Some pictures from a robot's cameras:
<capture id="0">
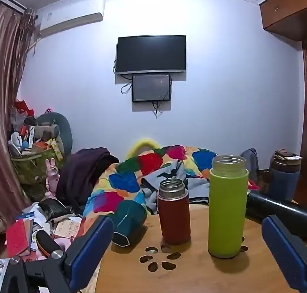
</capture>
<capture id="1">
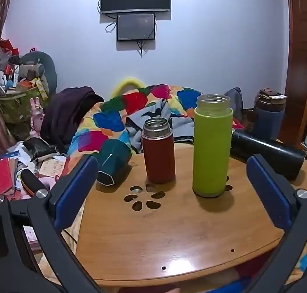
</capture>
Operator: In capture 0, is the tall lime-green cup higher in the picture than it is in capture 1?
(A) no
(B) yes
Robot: (A)
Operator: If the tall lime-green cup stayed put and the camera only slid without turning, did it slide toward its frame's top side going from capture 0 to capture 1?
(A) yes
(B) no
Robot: (B)
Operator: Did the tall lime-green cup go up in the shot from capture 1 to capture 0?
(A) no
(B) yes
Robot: (A)
